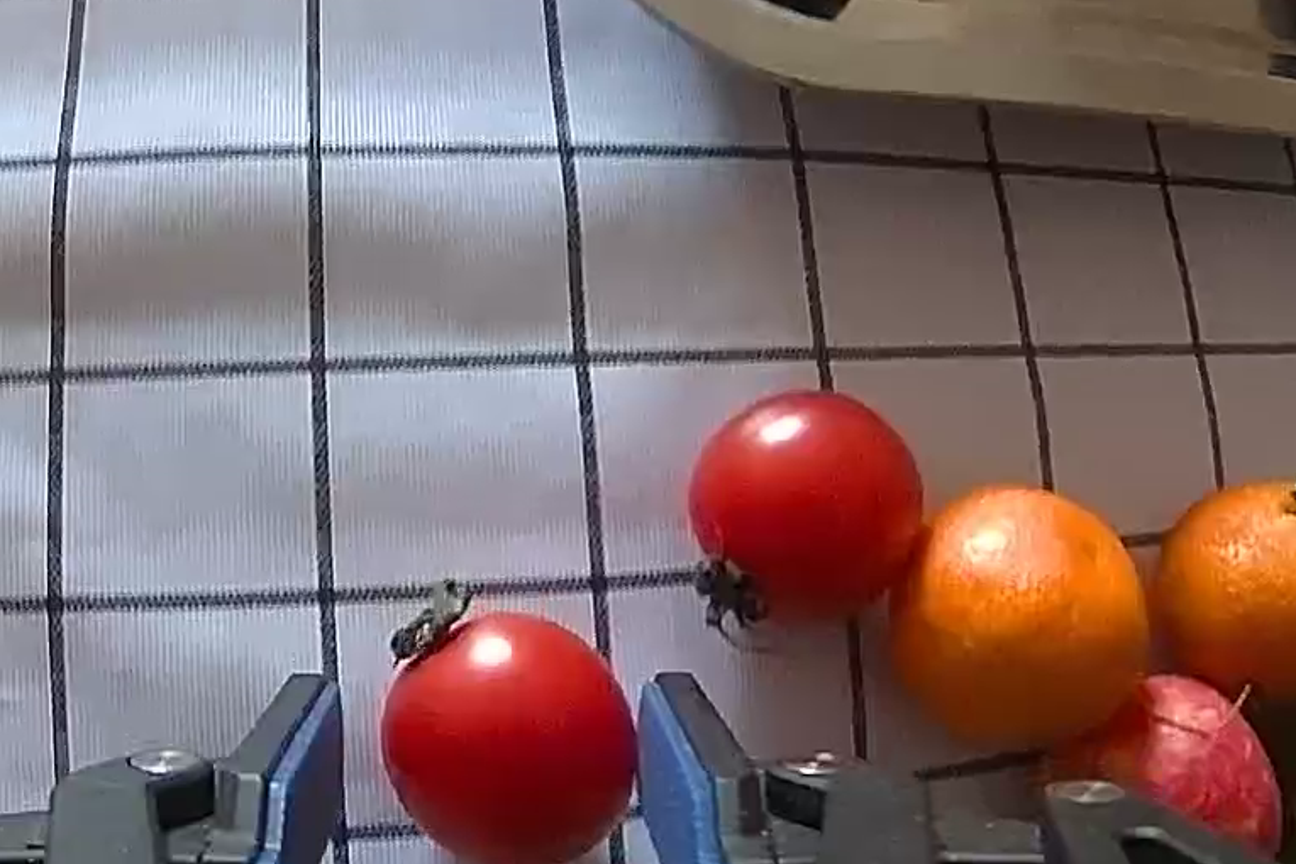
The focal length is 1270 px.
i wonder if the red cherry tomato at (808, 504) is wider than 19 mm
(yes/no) yes
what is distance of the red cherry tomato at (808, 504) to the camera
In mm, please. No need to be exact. About 172 mm.
